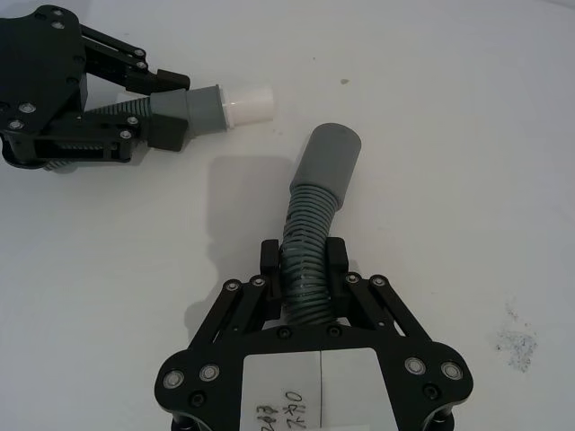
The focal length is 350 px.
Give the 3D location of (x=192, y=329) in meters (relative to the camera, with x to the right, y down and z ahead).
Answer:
(-0.041, 0.048, 0.148)

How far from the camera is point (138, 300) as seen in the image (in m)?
0.153

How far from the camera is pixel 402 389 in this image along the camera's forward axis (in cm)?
9.7

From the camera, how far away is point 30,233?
16.4 centimetres

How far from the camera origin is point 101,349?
0.474 ft

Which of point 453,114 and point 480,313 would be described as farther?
point 453,114

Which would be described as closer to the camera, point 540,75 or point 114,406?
point 114,406

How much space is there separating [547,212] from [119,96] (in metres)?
0.234

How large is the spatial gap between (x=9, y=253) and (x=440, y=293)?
0.196 m

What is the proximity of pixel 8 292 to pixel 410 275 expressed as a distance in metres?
0.178

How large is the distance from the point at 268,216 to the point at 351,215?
4.0cm

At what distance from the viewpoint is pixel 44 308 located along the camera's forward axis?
151 mm

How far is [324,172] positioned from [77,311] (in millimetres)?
125

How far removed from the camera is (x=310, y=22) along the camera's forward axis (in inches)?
8.84

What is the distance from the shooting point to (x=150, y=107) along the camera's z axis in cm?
16.3

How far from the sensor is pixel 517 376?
0.142 meters

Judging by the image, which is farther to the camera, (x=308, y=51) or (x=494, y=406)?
(x=308, y=51)

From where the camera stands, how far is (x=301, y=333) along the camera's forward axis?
0.115 metres

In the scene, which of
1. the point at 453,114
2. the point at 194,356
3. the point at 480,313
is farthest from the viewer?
the point at 453,114

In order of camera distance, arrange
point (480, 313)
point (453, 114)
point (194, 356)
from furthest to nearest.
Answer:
point (453, 114), point (480, 313), point (194, 356)

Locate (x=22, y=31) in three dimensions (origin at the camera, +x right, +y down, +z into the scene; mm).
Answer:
(-110, -76, 145)

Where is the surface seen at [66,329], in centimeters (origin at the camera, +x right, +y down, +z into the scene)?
(-9.4, 4.8, 14.8)
